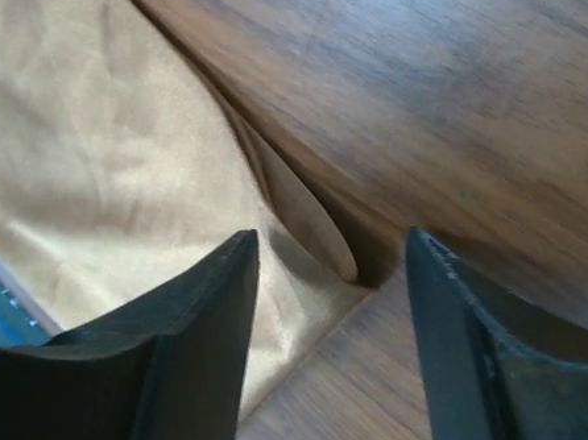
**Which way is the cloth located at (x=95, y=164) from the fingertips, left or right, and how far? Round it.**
left 11 cm

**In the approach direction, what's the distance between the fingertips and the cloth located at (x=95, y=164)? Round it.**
around 8 cm

